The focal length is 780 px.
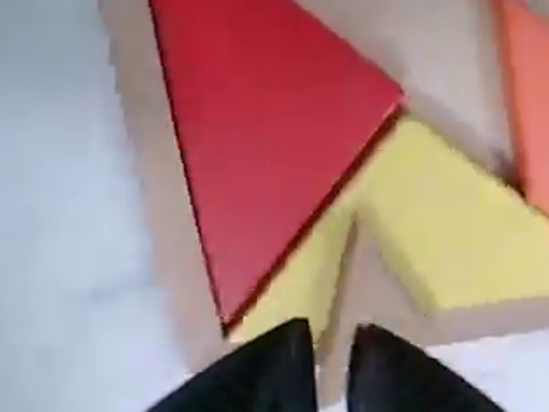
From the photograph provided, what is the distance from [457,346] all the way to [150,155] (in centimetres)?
8.8

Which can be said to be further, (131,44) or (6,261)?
(6,261)

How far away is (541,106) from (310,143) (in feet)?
0.165

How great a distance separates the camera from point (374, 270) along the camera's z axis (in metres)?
0.176

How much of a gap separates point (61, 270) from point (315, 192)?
6.3cm

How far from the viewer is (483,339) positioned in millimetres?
182

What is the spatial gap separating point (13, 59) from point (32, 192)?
0.095ft

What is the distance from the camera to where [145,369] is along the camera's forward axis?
0.195 m

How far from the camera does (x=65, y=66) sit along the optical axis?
17.4 centimetres

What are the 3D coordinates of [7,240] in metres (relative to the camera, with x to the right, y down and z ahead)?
(-0.060, 0.008, 0.186)

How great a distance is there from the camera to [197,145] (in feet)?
0.560

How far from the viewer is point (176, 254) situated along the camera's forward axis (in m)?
0.179

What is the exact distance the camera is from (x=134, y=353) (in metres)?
0.194

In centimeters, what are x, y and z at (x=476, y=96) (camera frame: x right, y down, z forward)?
(4.4, -2.4, 16.7)

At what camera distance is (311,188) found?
0.172m

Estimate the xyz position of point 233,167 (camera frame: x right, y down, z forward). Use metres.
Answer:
(-0.009, -0.008, 0.172)

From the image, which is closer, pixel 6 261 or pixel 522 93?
pixel 522 93

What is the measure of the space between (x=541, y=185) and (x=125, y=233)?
0.311ft

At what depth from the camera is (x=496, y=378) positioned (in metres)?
0.195
